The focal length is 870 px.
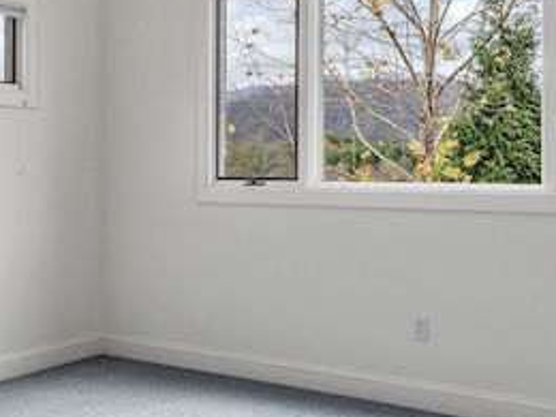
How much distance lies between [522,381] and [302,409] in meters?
0.94

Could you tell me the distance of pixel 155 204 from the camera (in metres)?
4.71

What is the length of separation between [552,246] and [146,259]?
2.19 meters

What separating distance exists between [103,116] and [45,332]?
124 cm

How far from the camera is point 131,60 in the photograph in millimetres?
4773

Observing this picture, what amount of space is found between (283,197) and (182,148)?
677 mm

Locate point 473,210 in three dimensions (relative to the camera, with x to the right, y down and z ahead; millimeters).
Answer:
(825, 6, 3736)

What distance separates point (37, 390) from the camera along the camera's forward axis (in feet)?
13.6

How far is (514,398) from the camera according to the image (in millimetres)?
3674

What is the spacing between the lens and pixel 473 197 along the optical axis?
3728 millimetres

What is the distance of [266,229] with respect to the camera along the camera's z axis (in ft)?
14.3

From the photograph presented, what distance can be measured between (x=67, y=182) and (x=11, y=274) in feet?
1.96

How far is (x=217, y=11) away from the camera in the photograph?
4535 millimetres

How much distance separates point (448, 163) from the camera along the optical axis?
12.9 ft

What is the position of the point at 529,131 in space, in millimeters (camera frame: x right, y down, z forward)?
(1049, -326, 3694)

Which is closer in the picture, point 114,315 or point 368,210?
point 368,210

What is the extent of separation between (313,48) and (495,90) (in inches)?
36.7

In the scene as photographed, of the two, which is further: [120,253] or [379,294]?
[120,253]

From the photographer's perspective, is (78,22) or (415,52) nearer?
(415,52)

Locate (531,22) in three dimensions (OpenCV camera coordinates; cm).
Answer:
(106, -79, 369)

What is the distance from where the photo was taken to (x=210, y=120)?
4528 millimetres
